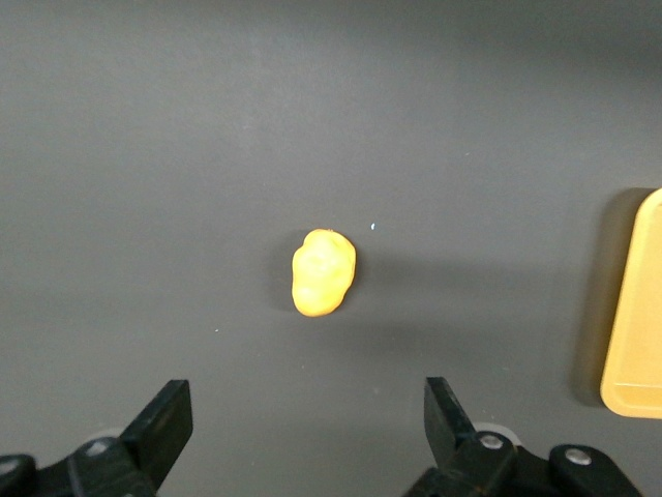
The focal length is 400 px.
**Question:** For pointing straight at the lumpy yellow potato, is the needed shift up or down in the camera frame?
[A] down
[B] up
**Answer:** B

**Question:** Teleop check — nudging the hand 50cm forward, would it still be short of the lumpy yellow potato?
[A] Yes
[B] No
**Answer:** B

